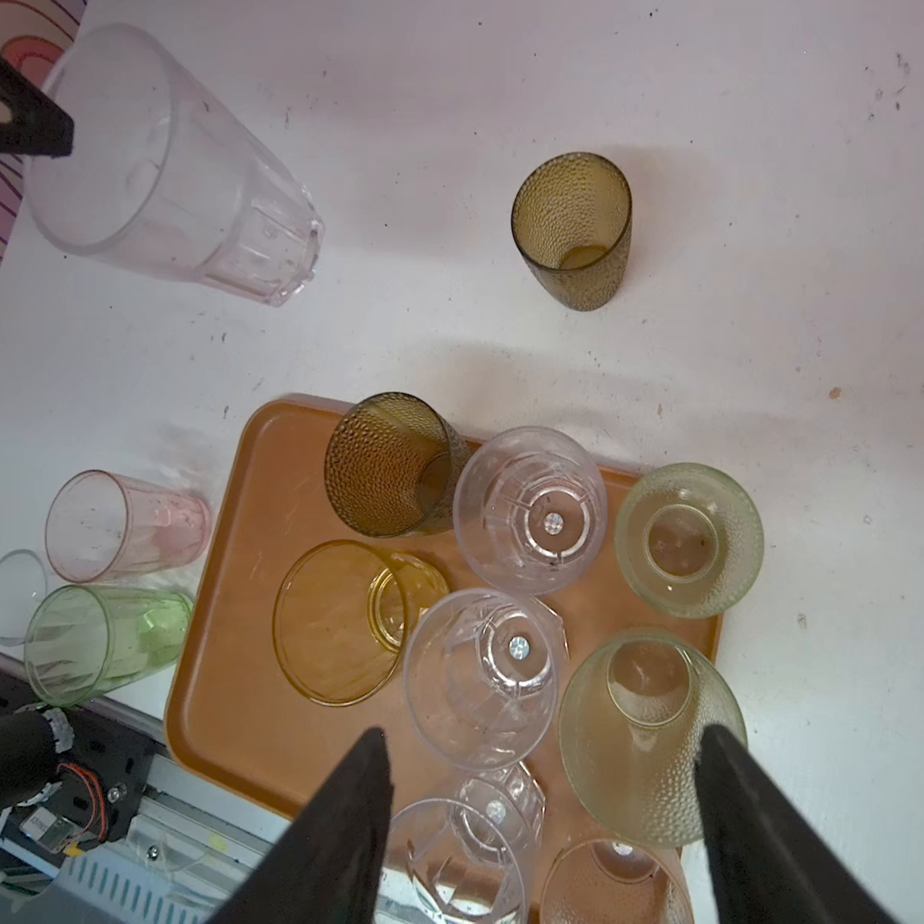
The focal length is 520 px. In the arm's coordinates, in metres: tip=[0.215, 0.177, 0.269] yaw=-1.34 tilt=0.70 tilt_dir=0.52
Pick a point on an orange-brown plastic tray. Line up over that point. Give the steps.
Orange-brown plastic tray: at (265, 742)
Where the gripper would land: (623, 624)
Offset right in the picture ~ -0.265 m
Offset up in the picture ~ -0.082 m
Picture right, in the arm's axes = (cos(yaw), sin(yaw)) = (cos(-1.34), sin(-1.34)) = (0.229, -0.973)
Picture up, in the arm's axes = (-sin(yaw), cos(yaw)) = (0.973, 0.229)
Move = offset right * picture right + offset up * picture up = -0.265 * (0.229, -0.973) + (-0.082) * (0.973, 0.229) = (-0.140, 0.239) m
New position = tip + move = (0.215, 0.177) + (-0.140, 0.239) = (0.075, 0.416) m
Length of the move = sqrt((-0.140)**2 + 0.239**2) = 0.277 m
Lined up before the move (within 0.02 m)? 0.277 >= 0.02, so no
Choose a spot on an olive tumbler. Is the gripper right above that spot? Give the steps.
Olive tumbler: at (573, 203)
Where the gripper would land: (623, 624)
Offset right in the picture ~ -0.019 m
Offset up in the picture ~ 0.257 m
Picture right, in the arm's axes = (cos(yaw), sin(yaw)) = (cos(-1.34), sin(-1.34)) = (0.229, -0.973)
Picture up, in the arm's axes = (-sin(yaw), cos(yaw)) = (0.973, 0.229)
Move = offset right * picture right + offset up * picture up = -0.019 * (0.229, -0.973) + 0.257 * (0.973, 0.229) = (0.246, 0.077) m
New position = tip + move = (0.215, 0.177) + (0.246, 0.077) = (0.461, 0.254) m
Length of the move = sqrt(0.246**2 + 0.077**2) = 0.258 m
Lined up (within 0.02 m)? 0.258 >= 0.02, so no
